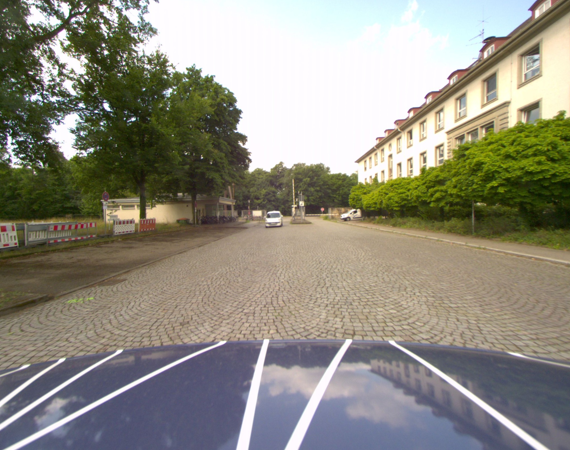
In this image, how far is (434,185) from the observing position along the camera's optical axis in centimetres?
1643

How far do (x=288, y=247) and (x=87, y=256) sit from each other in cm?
874

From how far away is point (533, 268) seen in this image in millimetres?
7645

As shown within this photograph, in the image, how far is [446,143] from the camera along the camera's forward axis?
23.9 m

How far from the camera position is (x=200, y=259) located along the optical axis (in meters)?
9.37

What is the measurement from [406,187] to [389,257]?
14923 millimetres

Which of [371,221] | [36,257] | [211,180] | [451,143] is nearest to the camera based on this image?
[36,257]

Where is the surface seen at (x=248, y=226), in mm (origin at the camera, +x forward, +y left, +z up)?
(31613, 4961, -188)

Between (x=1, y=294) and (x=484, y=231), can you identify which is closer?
(x=1, y=294)

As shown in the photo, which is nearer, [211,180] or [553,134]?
[553,134]

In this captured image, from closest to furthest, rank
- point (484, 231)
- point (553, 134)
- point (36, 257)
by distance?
point (36, 257)
point (553, 134)
point (484, 231)

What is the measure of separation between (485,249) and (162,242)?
52.0 ft

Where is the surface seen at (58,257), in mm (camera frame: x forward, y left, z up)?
(9460, 9411, -1338)

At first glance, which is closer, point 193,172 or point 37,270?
point 37,270

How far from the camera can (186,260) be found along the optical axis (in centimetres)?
914

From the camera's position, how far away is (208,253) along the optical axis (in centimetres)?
1093

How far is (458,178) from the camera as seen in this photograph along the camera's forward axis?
512 inches

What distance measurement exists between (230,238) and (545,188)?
15502 millimetres

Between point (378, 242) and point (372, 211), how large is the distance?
17.8 m

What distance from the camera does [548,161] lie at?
31.7 feet

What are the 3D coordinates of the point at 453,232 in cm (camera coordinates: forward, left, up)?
(1504, -968, -41)

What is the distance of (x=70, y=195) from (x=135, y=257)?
233 ft

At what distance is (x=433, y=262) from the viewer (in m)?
8.30
